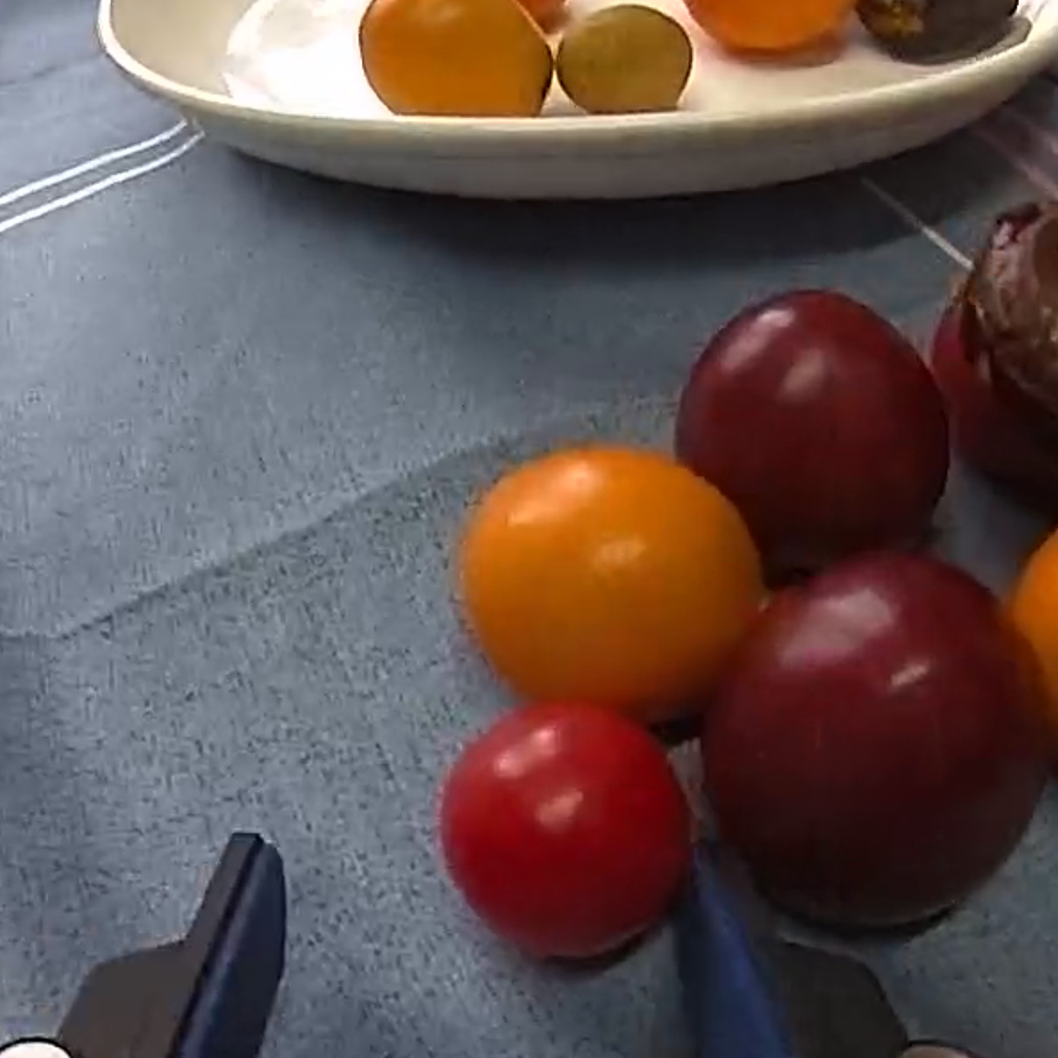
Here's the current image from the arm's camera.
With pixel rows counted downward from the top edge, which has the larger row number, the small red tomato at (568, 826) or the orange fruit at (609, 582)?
the small red tomato
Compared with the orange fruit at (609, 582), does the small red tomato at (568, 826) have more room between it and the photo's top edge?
yes
